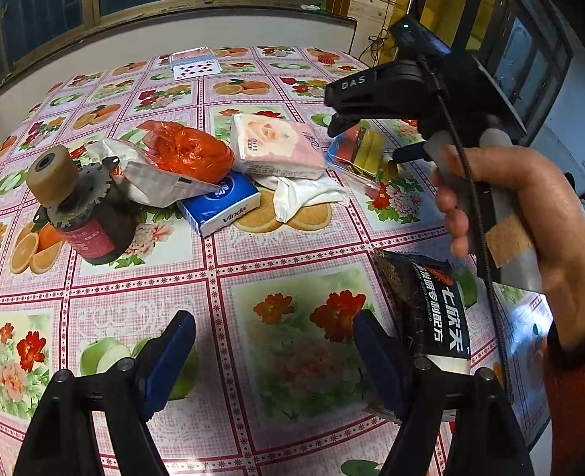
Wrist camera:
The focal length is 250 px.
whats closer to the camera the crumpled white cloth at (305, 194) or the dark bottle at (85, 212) the dark bottle
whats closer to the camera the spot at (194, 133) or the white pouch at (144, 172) the white pouch at (144, 172)
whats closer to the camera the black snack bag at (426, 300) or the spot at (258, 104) the black snack bag at (426, 300)
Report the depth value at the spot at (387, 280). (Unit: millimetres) Estimated at 179 millimetres.
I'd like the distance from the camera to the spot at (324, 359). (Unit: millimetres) The depth is 140 millimetres.
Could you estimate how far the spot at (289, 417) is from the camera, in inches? About 4.5 inches.
